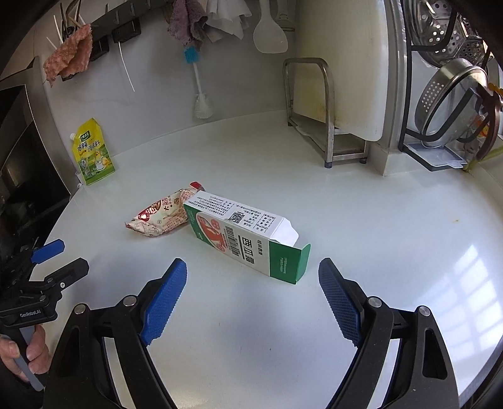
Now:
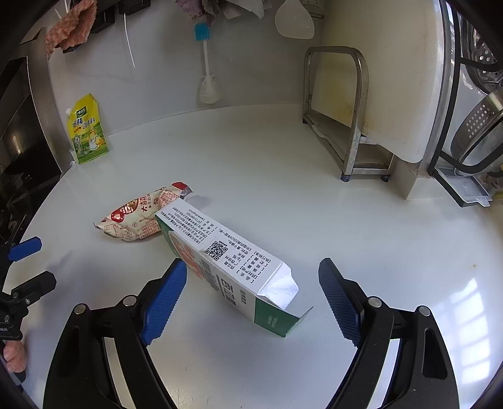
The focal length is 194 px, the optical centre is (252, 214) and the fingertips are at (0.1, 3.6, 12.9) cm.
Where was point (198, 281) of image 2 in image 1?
[221, 254]
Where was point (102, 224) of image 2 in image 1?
[132, 222]
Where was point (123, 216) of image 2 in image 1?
[148, 216]
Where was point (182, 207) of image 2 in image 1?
[205, 195]
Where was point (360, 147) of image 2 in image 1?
[336, 138]
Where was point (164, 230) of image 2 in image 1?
[191, 215]
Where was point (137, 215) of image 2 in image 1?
[161, 214]
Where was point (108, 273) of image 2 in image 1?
[140, 264]
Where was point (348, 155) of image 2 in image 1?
[327, 146]
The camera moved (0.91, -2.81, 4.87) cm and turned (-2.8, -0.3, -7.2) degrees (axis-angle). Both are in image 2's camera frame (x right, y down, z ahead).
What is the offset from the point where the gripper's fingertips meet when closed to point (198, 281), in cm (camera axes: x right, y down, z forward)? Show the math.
Same point in image 1: (221, 254)
Lens distortion: too large to triangulate
Depth ≈ 15.1 cm
Right of the camera ≈ -4.6 cm
Down from the camera ≈ 5.6 cm
Offset = (right, down, depth) - fingertips = (-4.6, 5.6, 15.1) - (0.1, 3.6, 12.9) = (-4.7, 2.0, 2.2) cm
Between the fingers? no
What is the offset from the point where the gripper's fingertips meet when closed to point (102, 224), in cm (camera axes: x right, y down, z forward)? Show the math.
Same point in image 1: (132, 222)
Lens distortion: too large to triangulate
Depth ≈ 15.6 cm
Right of the camera ≈ -15.6 cm
Down from the camera ≈ 1.0 cm
Offset = (right, down, depth) - fingertips = (-15.6, 1.0, 15.6) - (0.1, 3.6, 12.9) = (-15.7, -2.6, 2.7) cm
Between the fingers? no
